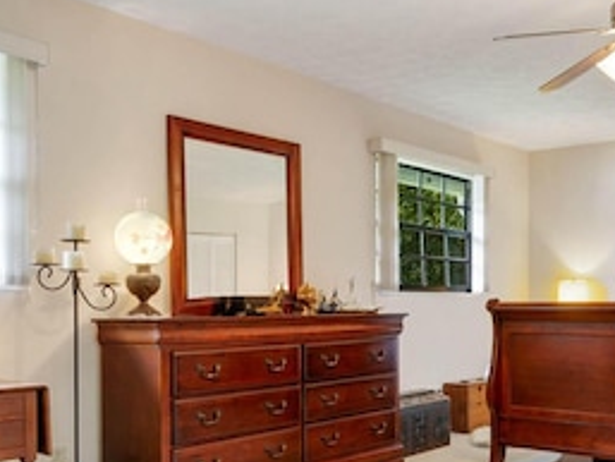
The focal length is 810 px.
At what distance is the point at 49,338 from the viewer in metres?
3.77

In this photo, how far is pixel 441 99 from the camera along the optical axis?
19.3 feet

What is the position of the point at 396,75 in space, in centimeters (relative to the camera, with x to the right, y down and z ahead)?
(58, -99, 533)

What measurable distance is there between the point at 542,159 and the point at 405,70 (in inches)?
118

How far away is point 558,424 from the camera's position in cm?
453

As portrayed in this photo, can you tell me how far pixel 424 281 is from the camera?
646 cm

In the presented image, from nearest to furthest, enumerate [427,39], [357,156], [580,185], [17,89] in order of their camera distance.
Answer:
[17,89], [427,39], [357,156], [580,185]

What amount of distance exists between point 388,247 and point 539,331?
1.59 meters

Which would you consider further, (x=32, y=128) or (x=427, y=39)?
(x=427, y=39)

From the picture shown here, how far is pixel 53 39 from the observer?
3.96 meters

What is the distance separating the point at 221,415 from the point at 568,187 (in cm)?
484

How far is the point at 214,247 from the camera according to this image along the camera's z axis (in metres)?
4.62

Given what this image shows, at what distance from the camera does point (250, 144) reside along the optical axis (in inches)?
192

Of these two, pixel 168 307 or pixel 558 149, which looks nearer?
pixel 168 307

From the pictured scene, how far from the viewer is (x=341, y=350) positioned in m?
4.51

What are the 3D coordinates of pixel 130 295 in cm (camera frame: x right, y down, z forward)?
(-91, 34, 418)

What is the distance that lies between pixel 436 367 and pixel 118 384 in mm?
3228

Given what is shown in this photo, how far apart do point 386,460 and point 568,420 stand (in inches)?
42.9

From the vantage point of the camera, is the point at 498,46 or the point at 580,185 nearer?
the point at 498,46

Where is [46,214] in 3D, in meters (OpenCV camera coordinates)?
(-1.20, -0.07, 3.82)

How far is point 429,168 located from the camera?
6.52 meters

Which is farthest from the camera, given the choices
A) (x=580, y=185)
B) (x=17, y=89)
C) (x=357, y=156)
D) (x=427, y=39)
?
(x=580, y=185)

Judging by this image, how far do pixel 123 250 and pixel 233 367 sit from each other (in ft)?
2.64
